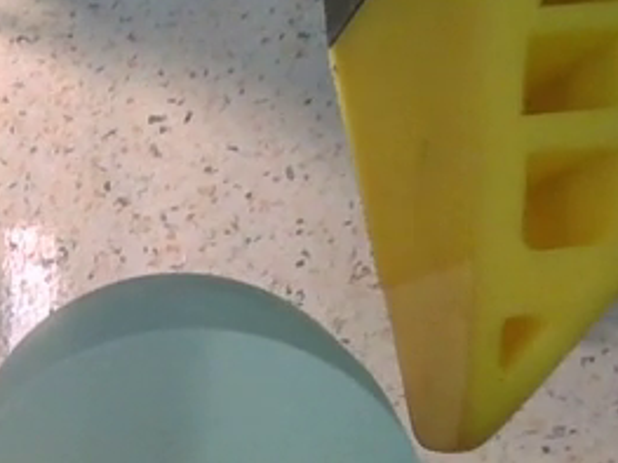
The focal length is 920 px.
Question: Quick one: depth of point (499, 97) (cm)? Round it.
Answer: ~9 cm

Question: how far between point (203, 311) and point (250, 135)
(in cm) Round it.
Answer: ~23 cm

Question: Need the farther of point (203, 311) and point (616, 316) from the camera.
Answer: Point (616, 316)

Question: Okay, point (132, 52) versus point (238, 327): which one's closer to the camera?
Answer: Point (238, 327)

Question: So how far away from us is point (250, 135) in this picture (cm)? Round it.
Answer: ~29 cm

